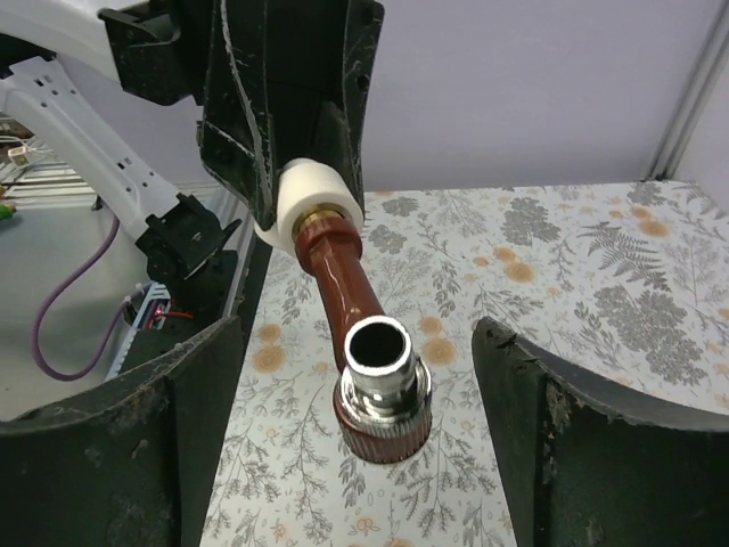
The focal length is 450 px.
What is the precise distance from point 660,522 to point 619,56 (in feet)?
2.66

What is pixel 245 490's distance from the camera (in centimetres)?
42.1

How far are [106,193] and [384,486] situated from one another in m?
0.42

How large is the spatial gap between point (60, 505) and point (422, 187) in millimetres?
822

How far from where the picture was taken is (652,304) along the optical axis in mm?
561

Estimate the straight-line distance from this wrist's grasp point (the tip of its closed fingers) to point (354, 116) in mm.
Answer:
126

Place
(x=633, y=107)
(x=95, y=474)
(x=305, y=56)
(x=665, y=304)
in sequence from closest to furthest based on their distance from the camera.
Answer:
(x=95, y=474)
(x=305, y=56)
(x=665, y=304)
(x=633, y=107)

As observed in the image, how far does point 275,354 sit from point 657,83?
0.73 metres

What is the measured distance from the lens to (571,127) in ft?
2.51

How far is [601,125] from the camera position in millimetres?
764

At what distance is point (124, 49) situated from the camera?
32.0cm

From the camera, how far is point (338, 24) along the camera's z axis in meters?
0.23

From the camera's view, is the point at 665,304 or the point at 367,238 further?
the point at 367,238

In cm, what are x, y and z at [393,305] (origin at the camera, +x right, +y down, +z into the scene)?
(4.0, 4.0, 58.4)

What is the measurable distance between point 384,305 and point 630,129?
55.6 centimetres

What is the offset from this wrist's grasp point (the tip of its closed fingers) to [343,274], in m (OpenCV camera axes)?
(-0.005, -0.018, 0.011)

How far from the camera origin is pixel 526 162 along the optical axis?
81.0 cm

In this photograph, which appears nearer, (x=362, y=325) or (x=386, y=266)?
(x=362, y=325)

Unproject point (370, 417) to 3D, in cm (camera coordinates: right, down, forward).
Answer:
(0.2, 4.3, 13.4)

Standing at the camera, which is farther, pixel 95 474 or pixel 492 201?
pixel 492 201

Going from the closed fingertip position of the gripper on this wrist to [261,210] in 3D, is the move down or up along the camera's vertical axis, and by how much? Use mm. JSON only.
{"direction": "up", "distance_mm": 47}

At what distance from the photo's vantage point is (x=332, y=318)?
15.6 centimetres

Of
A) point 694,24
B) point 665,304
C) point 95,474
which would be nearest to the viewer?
point 95,474

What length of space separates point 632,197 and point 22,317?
0.94 metres

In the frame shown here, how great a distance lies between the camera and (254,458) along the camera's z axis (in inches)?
17.48

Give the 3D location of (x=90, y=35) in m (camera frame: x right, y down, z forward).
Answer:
(-0.207, -0.182, 0.335)

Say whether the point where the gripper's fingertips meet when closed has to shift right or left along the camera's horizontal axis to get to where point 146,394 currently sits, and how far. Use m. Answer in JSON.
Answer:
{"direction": "left", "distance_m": 0.040}
